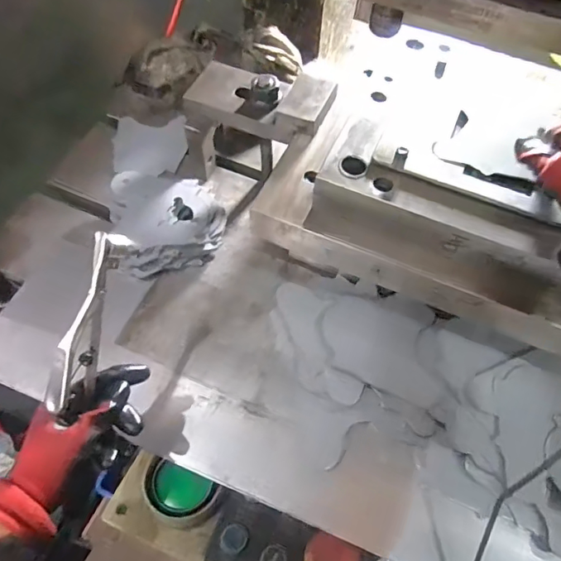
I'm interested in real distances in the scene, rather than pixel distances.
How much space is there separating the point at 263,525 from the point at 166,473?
0.427ft

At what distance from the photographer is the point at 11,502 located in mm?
387

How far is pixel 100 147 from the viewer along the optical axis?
2.484 feet

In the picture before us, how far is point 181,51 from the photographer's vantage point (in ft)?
2.639

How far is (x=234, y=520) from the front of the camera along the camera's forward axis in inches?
22.56

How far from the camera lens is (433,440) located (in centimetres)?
53.5

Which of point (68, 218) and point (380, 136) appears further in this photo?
point (68, 218)

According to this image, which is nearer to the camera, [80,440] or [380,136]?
[80,440]

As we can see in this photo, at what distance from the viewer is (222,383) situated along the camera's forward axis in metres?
0.579

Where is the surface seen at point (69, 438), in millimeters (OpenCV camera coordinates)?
(-178, 134, 411)

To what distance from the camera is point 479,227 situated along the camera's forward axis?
0.473 metres

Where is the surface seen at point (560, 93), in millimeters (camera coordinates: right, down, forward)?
(318, -212, 552)

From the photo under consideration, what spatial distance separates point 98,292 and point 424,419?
14.51 inches

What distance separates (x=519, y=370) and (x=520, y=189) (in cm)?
20.6

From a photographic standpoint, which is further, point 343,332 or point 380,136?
point 343,332

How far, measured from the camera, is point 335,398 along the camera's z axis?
55.0cm

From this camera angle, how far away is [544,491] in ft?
1.660

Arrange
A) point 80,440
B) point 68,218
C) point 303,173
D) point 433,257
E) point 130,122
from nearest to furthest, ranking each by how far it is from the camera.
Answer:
point 80,440 → point 433,257 → point 303,173 → point 68,218 → point 130,122

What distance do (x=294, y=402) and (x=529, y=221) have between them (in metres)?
0.311

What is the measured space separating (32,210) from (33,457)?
40.7 cm

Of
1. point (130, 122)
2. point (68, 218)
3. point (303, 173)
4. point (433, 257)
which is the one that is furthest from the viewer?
point (130, 122)

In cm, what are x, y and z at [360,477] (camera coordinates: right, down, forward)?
(8.7, 21.5, 53.3)

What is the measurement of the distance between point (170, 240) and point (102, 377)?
0.777 feet
